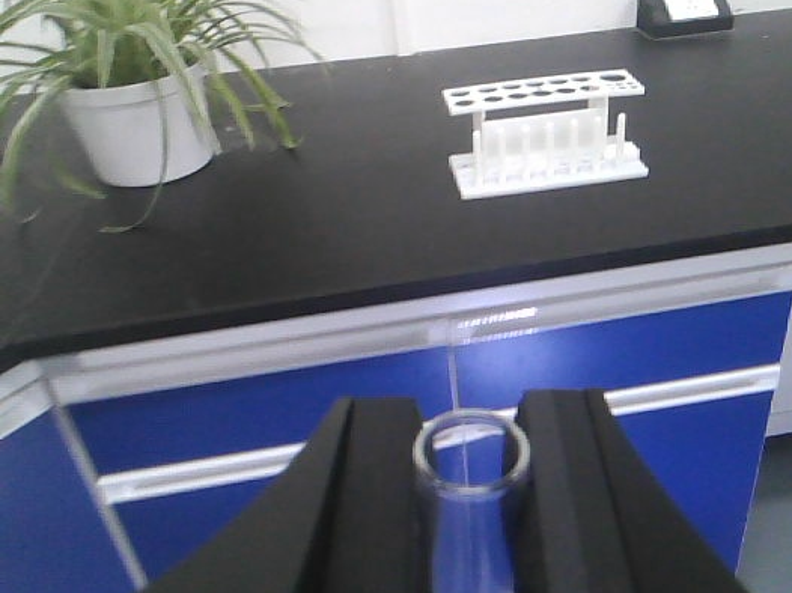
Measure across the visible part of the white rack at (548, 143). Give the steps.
Actual span ≈ 12.9 cm
Endpoints: (540, 76), (554, 187)
Apparent span = √((554 - 540)² + (187 - 76)²) = 112 px
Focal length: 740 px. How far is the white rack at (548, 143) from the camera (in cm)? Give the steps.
Distance from the camera = focal length × actual span / apparent span = 740 × 12.9 / 112 = 85.2 cm
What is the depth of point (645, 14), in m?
1.320
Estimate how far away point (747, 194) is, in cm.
79.3
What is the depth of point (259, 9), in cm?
110.3
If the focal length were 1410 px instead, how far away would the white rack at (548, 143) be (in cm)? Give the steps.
Distance from the camera = focal length × actual span / apparent span = 1410 × 12.9 / 112 = 162.4 cm
